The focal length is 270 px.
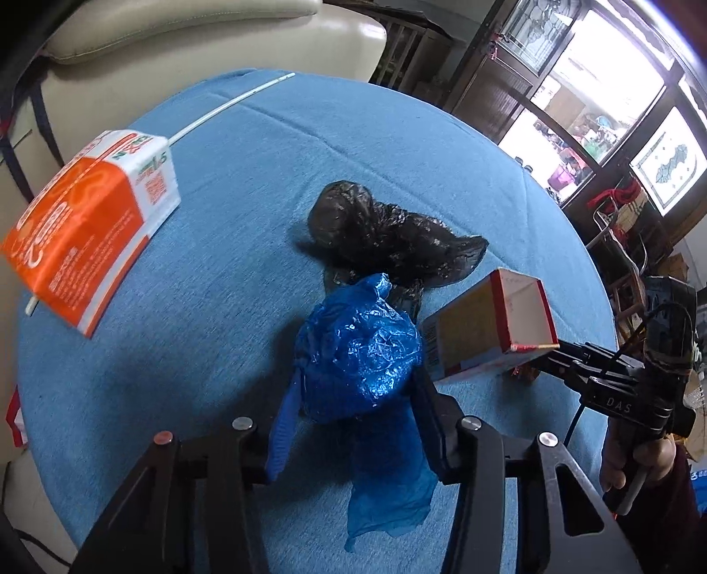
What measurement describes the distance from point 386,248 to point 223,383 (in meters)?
0.13

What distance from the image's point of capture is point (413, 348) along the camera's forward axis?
0.11 meters

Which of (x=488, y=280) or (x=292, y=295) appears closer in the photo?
(x=488, y=280)

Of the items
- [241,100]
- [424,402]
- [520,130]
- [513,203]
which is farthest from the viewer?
[520,130]

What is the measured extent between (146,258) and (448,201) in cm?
30.5

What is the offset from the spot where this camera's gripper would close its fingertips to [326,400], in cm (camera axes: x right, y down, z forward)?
(-1.0, 0.5, -2.6)

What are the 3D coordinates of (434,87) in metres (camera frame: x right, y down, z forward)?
(0.574, -1.527, 1.410)

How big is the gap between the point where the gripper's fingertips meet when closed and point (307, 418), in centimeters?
4.2

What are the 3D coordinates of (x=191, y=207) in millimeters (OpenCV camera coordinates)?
(-132, -78, 184)

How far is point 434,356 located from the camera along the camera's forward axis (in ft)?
0.55

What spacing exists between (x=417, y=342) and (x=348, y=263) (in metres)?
0.09

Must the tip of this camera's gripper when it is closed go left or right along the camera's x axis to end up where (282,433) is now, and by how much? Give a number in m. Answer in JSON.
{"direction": "left", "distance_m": 0.023}

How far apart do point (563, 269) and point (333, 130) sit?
38.6 cm

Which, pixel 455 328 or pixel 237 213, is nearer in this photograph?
pixel 455 328

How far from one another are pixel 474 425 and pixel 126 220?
0.21 m

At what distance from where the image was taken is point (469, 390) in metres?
0.18

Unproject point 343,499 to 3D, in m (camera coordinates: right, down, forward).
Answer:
(-0.006, 0.113, 0.126)

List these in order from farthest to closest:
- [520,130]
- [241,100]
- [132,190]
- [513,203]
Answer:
[520,130], [513,203], [241,100], [132,190]

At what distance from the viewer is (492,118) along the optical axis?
61.97 inches

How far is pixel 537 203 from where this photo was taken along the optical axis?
403 mm

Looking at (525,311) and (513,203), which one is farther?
(513,203)

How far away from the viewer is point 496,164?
41.5 centimetres

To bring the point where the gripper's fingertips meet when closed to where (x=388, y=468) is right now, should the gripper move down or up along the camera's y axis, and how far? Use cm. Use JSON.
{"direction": "down", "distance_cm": 3.5}

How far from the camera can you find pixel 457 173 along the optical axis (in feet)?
1.09

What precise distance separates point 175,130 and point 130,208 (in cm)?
19.3

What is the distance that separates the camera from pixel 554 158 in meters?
1.90

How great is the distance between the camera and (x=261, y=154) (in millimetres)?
236
